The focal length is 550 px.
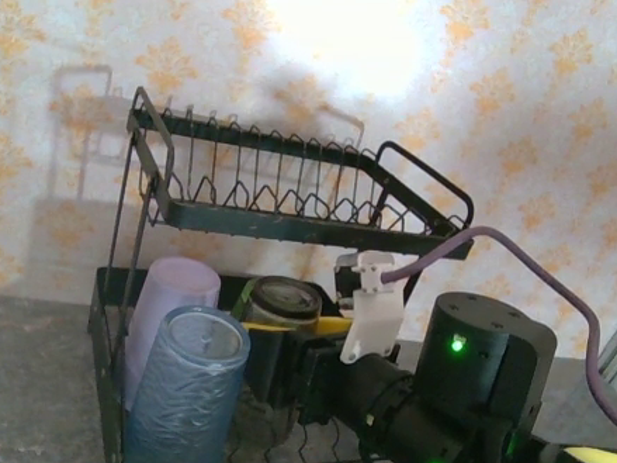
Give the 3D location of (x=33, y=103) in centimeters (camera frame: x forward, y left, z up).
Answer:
(51.9, 26.3, 12.2)

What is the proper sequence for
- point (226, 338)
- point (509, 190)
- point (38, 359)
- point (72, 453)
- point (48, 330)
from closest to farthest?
point (226, 338) < point (72, 453) < point (38, 359) < point (48, 330) < point (509, 190)

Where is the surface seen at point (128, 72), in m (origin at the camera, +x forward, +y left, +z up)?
(0.532, 0.173, 0.152)

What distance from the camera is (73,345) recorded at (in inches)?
21.93

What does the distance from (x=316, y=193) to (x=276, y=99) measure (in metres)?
0.120

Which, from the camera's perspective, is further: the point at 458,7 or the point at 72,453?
the point at 458,7

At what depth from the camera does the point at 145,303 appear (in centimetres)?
44.6

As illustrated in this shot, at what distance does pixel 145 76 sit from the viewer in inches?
21.18

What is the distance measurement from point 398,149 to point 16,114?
378mm

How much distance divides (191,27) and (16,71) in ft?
0.550

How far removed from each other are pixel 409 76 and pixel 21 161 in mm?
412

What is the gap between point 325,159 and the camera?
24.25 inches

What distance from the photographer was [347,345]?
0.385m

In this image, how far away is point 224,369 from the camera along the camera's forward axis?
1.176 feet

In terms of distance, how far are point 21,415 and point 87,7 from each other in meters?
0.368

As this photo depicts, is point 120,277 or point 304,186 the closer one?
point 120,277

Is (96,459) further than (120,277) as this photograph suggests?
No

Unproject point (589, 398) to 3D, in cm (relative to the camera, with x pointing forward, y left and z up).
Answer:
(80.1, -40.3, -24.1)

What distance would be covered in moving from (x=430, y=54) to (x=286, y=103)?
162mm

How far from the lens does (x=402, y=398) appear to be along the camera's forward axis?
356 millimetres

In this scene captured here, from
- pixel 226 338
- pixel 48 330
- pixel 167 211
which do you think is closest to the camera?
pixel 167 211

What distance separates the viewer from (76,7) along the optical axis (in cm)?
49.5

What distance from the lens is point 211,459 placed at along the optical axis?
38.1 cm
